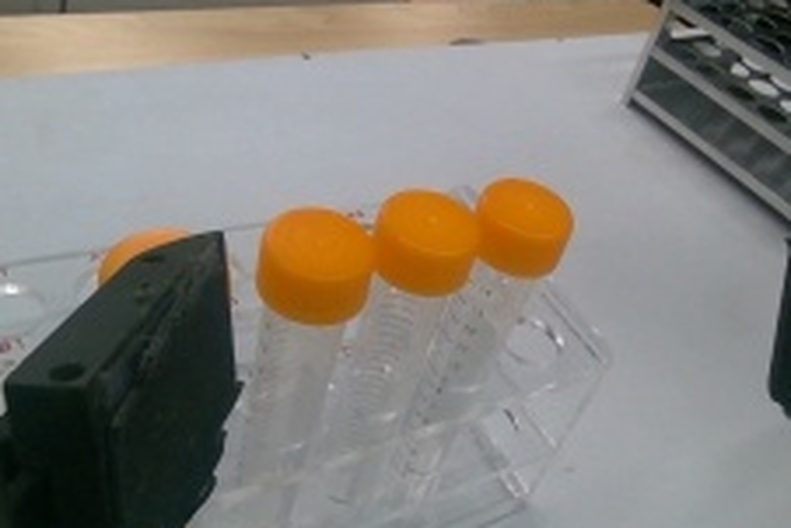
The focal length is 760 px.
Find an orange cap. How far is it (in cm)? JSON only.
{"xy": [316, 260], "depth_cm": 13.3}
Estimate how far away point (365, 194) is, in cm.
35.5
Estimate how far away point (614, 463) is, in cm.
27.1
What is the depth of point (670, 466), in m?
0.276
